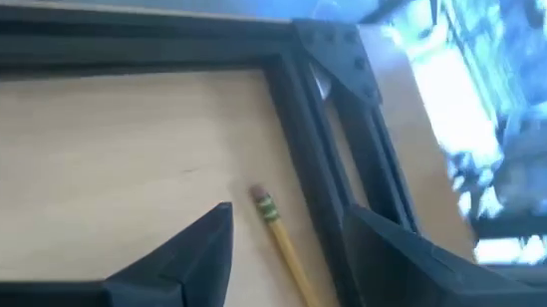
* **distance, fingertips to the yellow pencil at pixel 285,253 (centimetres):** 7
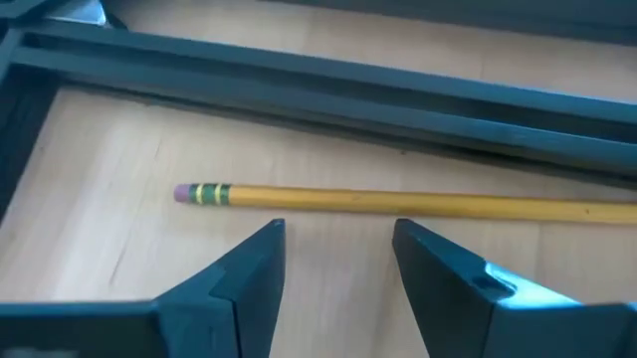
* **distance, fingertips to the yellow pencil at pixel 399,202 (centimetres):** 2
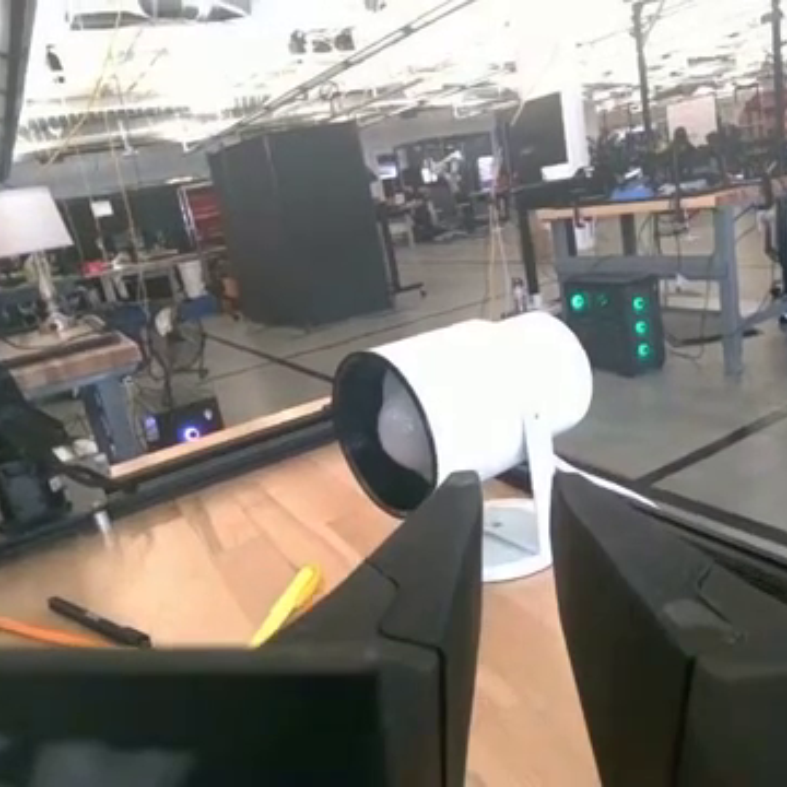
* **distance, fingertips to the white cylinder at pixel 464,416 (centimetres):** 31
